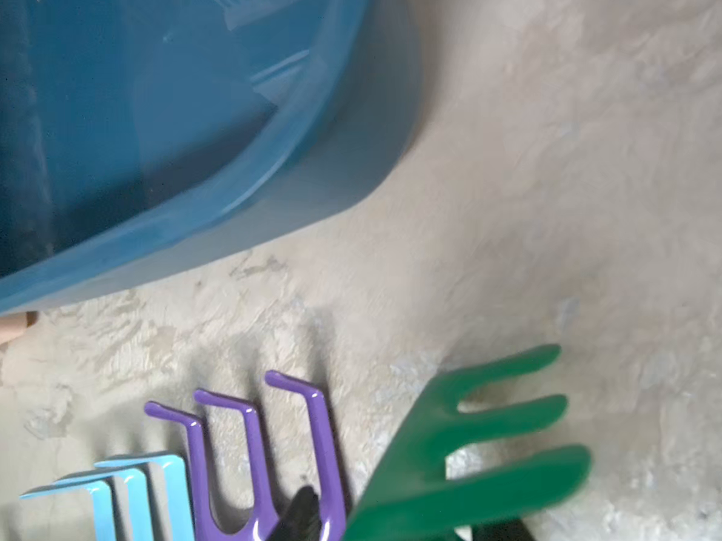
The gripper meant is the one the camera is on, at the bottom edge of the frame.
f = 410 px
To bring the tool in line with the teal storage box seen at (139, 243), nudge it left.
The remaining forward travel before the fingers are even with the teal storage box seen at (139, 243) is 2.2 centimetres.
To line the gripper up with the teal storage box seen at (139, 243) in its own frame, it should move 5.8 centimetres to the left and 5.6 centimetres up.
